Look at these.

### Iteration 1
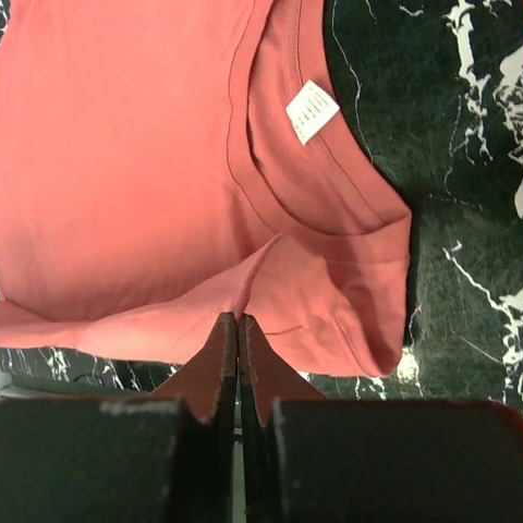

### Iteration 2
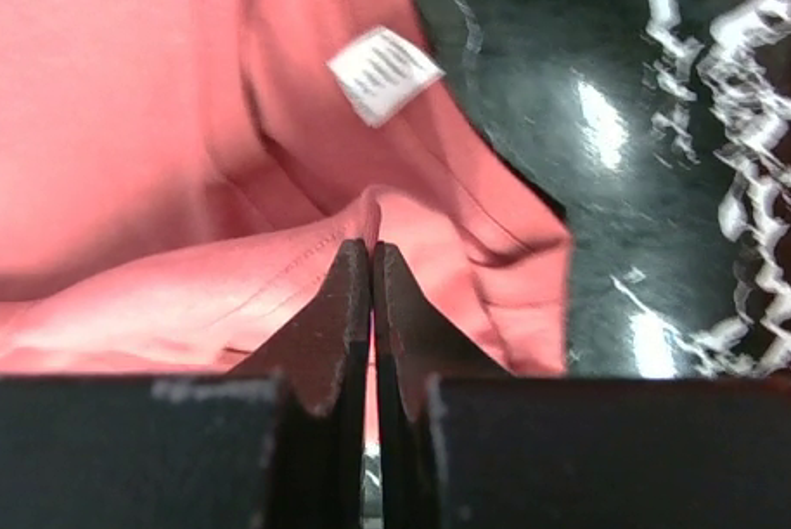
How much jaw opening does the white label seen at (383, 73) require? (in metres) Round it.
0.03 m.
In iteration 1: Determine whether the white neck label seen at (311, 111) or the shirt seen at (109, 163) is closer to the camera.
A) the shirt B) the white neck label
B
